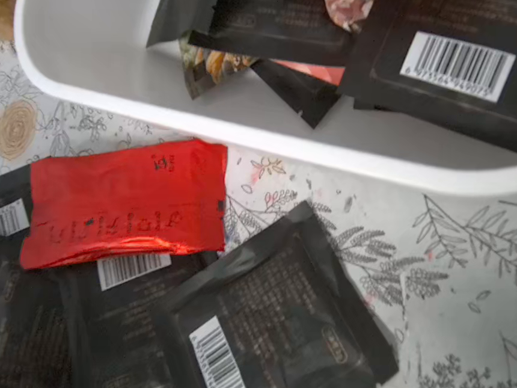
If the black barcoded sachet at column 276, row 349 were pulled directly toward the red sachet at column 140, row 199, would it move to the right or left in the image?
left

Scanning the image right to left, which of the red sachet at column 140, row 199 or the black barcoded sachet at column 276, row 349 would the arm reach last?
the red sachet

